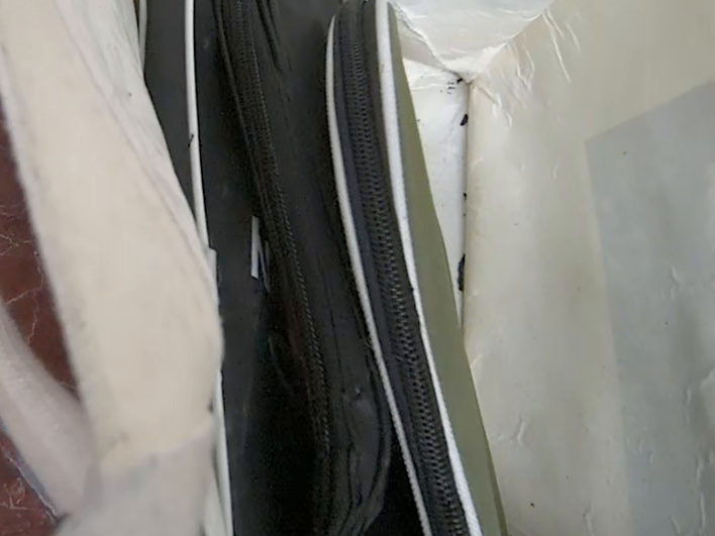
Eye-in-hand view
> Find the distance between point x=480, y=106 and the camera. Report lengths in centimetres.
Around 34.6 cm.
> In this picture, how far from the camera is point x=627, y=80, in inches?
11.0 in from the camera.
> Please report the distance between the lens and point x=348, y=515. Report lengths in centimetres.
About 17.4 cm from the camera.
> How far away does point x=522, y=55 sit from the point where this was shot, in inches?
I'd say 12.8 in.
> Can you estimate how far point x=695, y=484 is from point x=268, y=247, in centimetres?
It comes to 14.9 cm.
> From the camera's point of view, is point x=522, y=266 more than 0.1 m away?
Yes.
